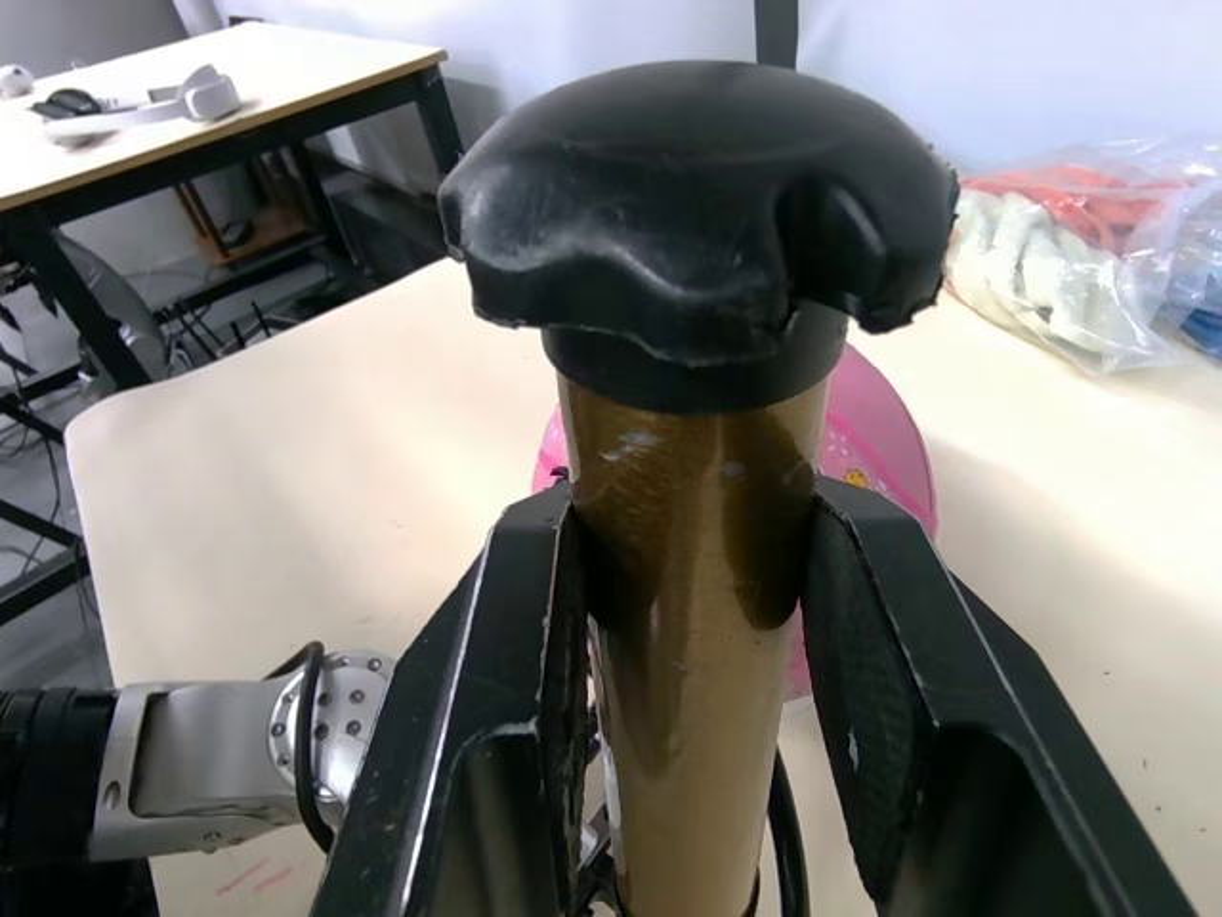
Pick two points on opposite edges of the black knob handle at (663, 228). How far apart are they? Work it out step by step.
Actual size ~ 4.4 cm
Edge pixels: (441, 194), (941, 271)
Size in pixels = sqrt((941 - 441)**2 + (271 - 194)**2) = 506 px
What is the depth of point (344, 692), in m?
0.294
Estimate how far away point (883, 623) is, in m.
0.064
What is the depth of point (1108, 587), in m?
0.369
